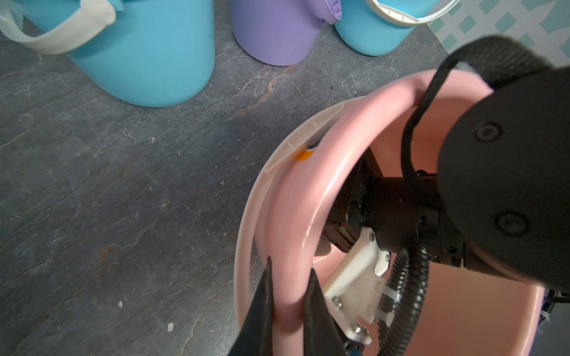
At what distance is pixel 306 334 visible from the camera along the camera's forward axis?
0.061 meters

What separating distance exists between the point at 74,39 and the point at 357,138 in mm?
218

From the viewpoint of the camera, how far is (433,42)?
53.6 centimetres

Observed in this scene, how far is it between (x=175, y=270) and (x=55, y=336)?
11.6cm

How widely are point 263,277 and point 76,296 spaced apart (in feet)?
0.892

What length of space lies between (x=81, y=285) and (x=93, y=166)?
0.131 m

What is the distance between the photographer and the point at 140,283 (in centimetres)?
23.1

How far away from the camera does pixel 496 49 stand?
0.220ft

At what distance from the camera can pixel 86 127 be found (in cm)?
26.6

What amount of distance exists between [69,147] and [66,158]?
14 millimetres

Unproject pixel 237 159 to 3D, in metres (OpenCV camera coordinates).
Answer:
(-0.074, -0.021, 0.303)

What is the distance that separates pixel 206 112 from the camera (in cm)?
31.4

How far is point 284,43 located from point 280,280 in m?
0.349

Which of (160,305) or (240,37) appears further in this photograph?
(240,37)

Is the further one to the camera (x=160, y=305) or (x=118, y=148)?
(x=118, y=148)

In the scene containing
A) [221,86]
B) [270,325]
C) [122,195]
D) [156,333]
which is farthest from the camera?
[221,86]

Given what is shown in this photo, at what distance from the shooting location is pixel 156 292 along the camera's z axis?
23.2cm

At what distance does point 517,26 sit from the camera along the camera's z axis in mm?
463

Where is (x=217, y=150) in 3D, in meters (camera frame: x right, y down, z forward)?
(-0.104, -0.033, 0.300)

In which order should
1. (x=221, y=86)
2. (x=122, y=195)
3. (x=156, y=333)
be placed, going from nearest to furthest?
(x=156, y=333) < (x=122, y=195) < (x=221, y=86)

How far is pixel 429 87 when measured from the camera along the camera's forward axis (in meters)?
0.082

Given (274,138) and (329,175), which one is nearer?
(329,175)

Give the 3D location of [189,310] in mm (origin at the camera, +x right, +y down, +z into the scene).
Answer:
(-115, 151, 234)
